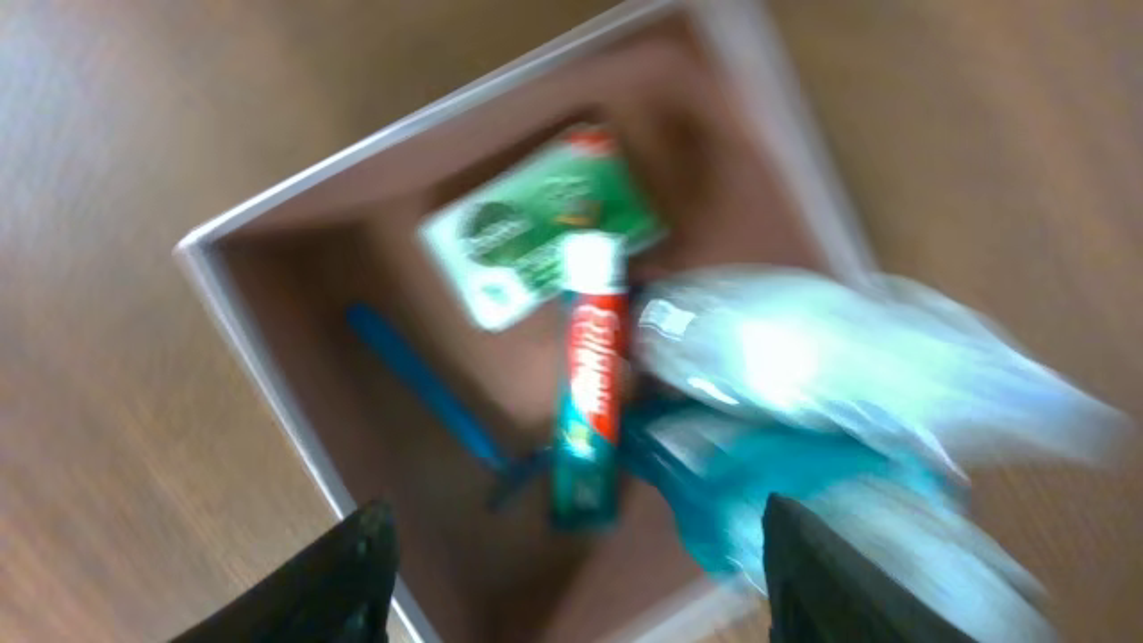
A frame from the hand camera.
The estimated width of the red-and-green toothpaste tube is 2.5 cm.
